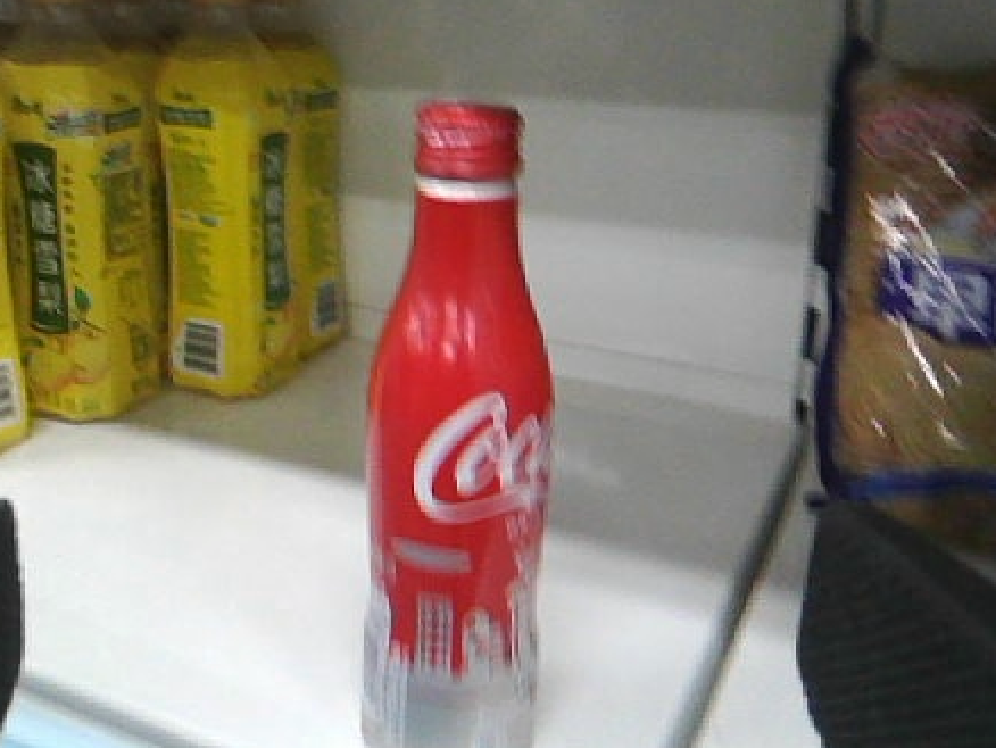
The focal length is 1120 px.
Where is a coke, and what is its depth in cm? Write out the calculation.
Position in the image: (458, 428)
Opposite edges: (369, 436), (549, 443)
Size in the image = sqrt((549 - 369)**2 + (443 - 436)**2) = 180 px
Real size ~ 4.8 cm
Depth = focal length * real size / size in the image = 1120 * 4.8 / 180 = 29.9 cm
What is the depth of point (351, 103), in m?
0.638
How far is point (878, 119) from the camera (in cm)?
45.6
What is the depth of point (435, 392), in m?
0.286
